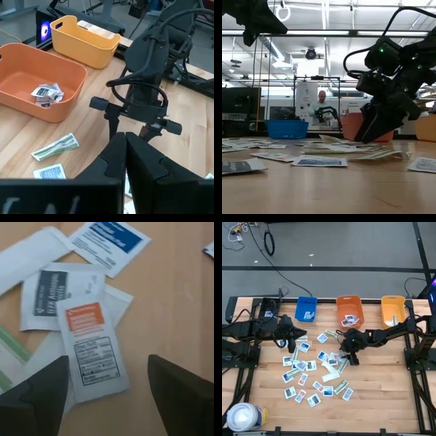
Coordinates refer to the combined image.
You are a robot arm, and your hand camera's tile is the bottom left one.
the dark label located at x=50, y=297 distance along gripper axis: 3.3 centimeters.
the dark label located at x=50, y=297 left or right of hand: Left.
